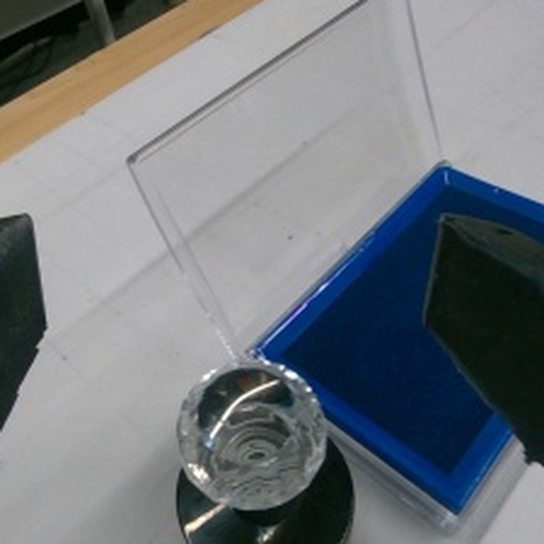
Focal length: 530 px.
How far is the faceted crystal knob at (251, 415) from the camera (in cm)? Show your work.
Real span ≈ 3.2 cm
Edge pixels: (251, 361), (251, 508)
Span in pixels = 508 - 361 = 147 px
Depth = focal length · real span / span in pixels = 530 · 3.2 / 147 = 11.5 cm
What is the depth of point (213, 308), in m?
0.193
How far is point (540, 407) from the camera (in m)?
0.077
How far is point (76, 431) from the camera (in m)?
0.200
